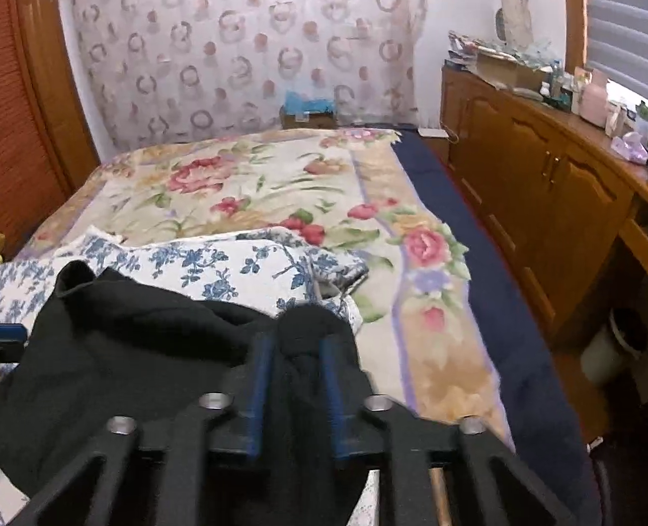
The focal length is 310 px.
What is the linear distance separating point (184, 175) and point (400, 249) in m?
0.831

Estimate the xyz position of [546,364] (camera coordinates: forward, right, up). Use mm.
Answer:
(426, 401, -178)

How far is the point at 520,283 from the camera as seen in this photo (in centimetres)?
115.1

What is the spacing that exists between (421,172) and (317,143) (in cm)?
42.8

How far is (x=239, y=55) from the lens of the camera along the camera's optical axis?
1.499 m

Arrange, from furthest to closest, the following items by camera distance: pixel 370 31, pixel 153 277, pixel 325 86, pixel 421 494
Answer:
pixel 325 86 > pixel 370 31 > pixel 153 277 > pixel 421 494

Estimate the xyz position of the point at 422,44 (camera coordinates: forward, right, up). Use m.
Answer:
(1.487, 0.639, 1.322)

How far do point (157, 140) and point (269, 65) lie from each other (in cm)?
91.8

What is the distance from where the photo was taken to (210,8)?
1.268m

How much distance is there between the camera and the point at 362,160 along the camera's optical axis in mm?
1021

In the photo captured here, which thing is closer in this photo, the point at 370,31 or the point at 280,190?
the point at 280,190

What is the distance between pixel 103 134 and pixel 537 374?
2566 mm

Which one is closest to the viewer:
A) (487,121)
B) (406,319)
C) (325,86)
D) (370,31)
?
(406,319)

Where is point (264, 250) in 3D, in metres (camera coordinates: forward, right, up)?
(0.271, -0.053, 0.011)

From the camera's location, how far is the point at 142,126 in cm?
170.4

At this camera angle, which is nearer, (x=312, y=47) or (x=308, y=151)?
(x=308, y=151)

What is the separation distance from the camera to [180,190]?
0.941 m

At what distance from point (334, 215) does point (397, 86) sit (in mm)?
1360

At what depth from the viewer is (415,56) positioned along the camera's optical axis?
153.7cm

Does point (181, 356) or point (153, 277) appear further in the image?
point (153, 277)

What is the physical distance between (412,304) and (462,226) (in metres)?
0.312

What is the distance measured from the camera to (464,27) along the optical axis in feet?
4.540

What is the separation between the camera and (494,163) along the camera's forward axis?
127.0 centimetres
